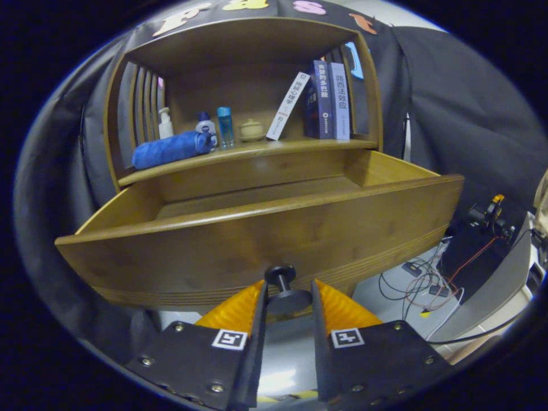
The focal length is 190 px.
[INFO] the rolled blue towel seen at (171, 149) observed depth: 12 inches
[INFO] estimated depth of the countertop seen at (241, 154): 12 inches
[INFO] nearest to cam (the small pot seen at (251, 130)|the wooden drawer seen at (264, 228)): The wooden drawer
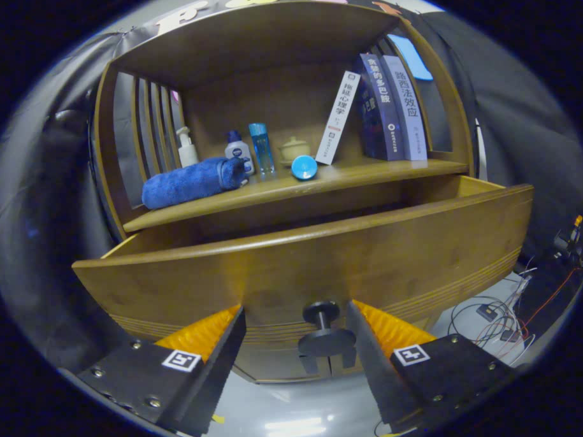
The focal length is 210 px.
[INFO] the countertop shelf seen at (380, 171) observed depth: 10 inches
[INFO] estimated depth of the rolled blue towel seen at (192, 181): 11 inches
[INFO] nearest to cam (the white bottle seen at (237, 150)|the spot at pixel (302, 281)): The spot at pixel (302, 281)
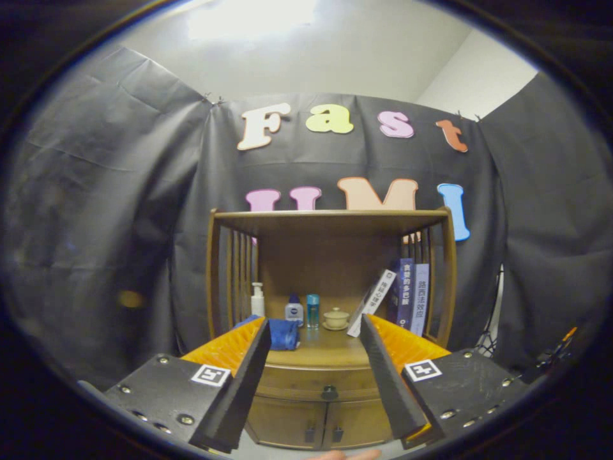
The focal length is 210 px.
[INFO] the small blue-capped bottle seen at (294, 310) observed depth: 25 inches
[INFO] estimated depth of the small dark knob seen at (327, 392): 14 inches
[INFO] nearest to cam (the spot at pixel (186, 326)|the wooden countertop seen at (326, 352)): The wooden countertop seen at (326, 352)
